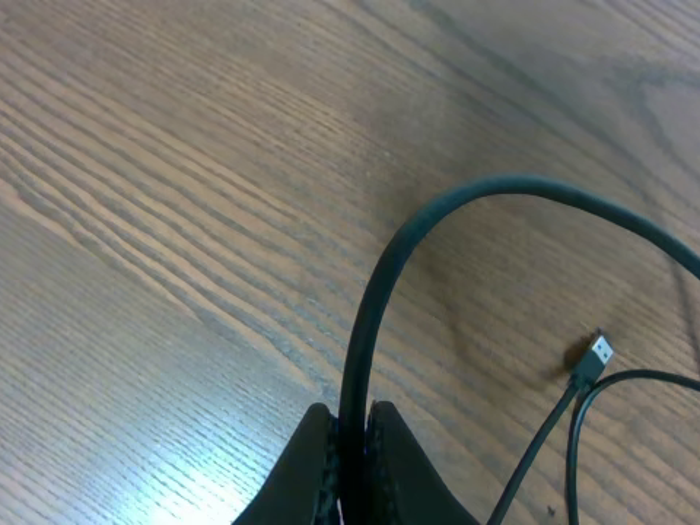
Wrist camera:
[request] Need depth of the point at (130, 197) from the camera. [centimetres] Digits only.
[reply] 26.3
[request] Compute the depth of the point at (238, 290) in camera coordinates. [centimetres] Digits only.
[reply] 25.8
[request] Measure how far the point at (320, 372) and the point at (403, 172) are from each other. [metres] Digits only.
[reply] 0.121
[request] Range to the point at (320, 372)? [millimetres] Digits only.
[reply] 253
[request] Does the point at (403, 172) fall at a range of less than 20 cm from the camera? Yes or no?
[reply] No
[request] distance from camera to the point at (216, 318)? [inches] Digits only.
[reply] 10.1
